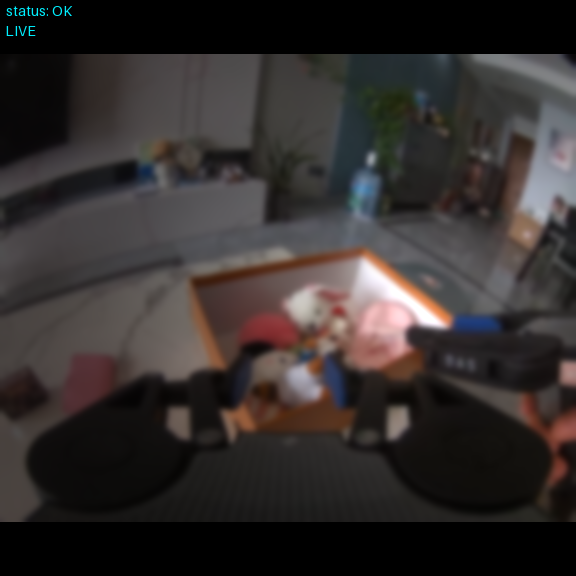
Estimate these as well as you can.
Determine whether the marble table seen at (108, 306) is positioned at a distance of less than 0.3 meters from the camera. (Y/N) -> N.
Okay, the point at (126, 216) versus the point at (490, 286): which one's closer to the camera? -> The point at (126, 216).
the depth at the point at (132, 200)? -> 1.22 meters.
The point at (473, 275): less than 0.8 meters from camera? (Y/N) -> N.
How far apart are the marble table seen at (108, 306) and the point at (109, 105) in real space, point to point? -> 1.42 meters.
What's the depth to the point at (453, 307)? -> 0.56 meters.
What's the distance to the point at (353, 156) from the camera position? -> 2.21 meters.
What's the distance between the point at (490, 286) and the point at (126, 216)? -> 2.44 meters.
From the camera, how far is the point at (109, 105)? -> 0.99 meters.
